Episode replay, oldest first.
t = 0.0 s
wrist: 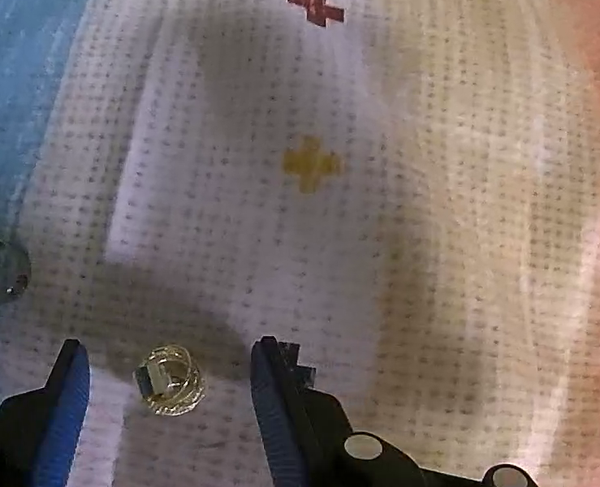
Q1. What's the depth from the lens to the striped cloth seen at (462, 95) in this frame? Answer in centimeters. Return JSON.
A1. {"answer_cm": 15.4}

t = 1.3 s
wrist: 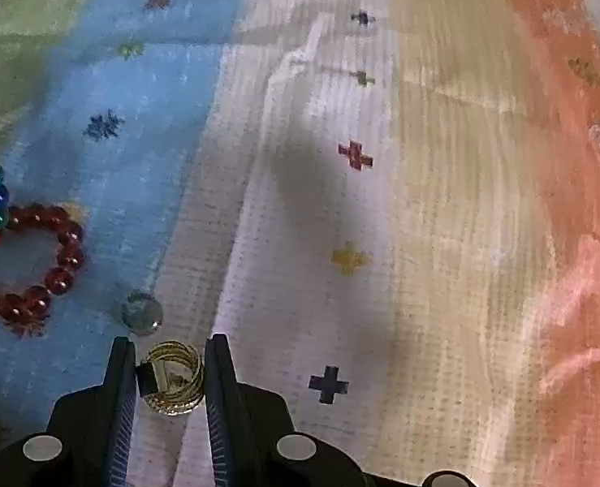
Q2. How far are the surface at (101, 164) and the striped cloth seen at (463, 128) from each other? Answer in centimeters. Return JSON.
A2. {"answer_cm": 20.5}

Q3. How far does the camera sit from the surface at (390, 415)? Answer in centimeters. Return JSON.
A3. {"answer_cm": 20.3}

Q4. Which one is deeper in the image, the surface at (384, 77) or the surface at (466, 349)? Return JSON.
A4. {"answer": "surface at (384, 77)"}

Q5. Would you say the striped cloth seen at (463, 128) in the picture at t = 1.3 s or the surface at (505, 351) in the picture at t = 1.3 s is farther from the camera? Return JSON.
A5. {"answer": "striped cloth seen at (463, 128) in the picture at t = 1.3 s"}

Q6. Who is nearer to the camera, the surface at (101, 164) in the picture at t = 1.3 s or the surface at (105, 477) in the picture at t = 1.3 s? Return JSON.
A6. {"answer": "surface at (105, 477) in the picture at t = 1.3 s"}

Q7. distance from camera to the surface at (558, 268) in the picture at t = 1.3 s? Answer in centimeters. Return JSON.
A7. {"answer_cm": 24.5}

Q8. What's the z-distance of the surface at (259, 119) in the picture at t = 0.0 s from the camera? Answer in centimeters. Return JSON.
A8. {"answer_cm": 14.4}

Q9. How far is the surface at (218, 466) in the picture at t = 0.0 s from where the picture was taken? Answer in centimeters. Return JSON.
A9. {"answer_cm": 12.0}

